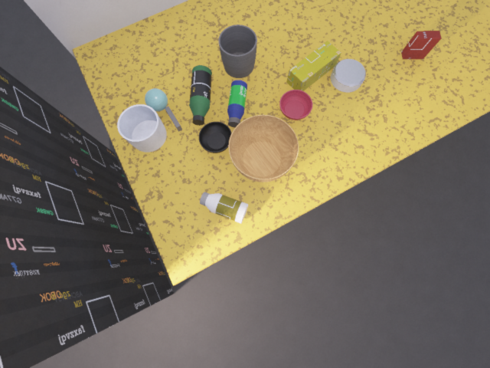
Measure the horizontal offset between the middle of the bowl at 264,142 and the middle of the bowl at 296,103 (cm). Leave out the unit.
16
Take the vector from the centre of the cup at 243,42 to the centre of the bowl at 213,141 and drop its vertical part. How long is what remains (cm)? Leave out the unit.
24
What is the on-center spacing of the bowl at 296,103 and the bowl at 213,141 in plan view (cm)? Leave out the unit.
22
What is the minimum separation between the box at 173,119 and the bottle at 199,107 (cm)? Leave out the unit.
3
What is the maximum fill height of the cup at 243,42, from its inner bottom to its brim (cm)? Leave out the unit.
8
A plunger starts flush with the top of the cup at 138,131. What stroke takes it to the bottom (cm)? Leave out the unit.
6
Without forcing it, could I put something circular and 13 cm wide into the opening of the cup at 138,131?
No
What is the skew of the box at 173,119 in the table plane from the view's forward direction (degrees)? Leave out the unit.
28
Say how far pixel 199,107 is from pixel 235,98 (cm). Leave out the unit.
9
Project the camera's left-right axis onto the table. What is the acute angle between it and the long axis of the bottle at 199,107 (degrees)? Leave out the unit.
89
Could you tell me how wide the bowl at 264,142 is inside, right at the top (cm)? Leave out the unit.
15
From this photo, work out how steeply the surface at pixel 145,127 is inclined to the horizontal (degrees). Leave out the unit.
0
